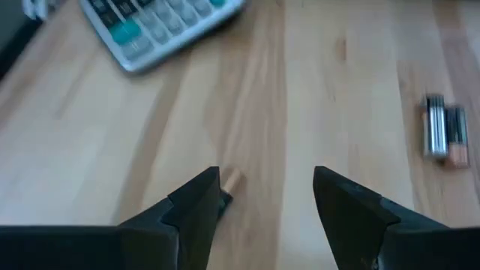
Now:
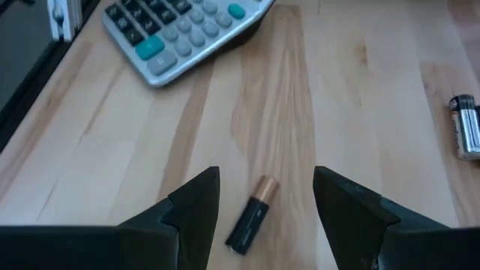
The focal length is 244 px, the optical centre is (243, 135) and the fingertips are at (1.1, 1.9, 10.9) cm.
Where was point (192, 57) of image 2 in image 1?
[168, 44]
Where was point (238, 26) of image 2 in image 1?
[217, 14]
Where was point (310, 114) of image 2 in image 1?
[284, 108]
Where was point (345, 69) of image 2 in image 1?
[323, 63]
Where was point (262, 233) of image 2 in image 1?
[225, 223]
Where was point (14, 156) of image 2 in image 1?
out of view
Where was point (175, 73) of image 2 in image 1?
[150, 60]
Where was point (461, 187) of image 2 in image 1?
[423, 183]
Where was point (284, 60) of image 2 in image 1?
[263, 51]
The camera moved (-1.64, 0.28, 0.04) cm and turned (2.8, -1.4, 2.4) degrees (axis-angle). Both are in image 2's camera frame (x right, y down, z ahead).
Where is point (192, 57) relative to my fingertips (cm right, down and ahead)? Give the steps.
In image 1: (168, 44)
Lens distortion: small
With the camera's turn undone = (168, 44) rotated by (-2.8, 1.4, -2.4) degrees = (172, 61)
Disparity in x = 172 - 192 = -20 px
Pixels from centre = 172 - 243 = -71 px
Depth = (focal length · move right - pixels from centre · move ahead) / disparity = (244 · (-1.64) - (-71) · 0.04) / (-20) = (-400.16 - (-2.84)) / (-20) = -397.32 / (-20) = 19.9 cm
Right of the camera = (x - centre x) · depth / focal length = (192 - 243) · 19.9 / 244 = -4.2 cm
Down from the camera = (y - centre y) · depth / focal length = (57 - 135) · 19.9 / 244 = -6.4 cm
From the fingertips = (right, down, depth) - fingertips = (-4.2, -6.4, 19.9) - (1.1, 1.9, 10.9) = (-5.3, -8.3, 9.0) cm
If I closed now, would that point be between the fingertips? no
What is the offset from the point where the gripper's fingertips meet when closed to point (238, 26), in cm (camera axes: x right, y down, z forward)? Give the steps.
In image 1: (217, 14)
Lens distortion: small
With the camera's turn undone = (217, 14) rotated by (-2.8, 1.4, -2.4) degrees = (219, 30)
Disparity in x = 219 - 238 = -19 px
Pixels from centre = 219 - 243 = -24 px
Depth = (focal length · move right - pixels from centre · move ahead) / disparity = (244 · (-1.64) - (-24) · 0.04) / (-19) = (-400.16 - (-0.96)) / (-19) = -399.2 / (-19) = 21.0 cm
Right of the camera = (x - centre x) · depth / focal length = (238 - 243) · 21.0 / 244 = -0.4 cm
Down from the camera = (y - centre y) · depth / focal length = (26 - 135) · 21.0 / 244 = -9.4 cm
From the fingertips = (right, down, depth) - fingertips = (-0.4, -9.4, 21.0) - (1.1, 1.9, 10.9) = (-1.5, -11.3, 10.1) cm
If I closed now, would that point be between the fingertips? no
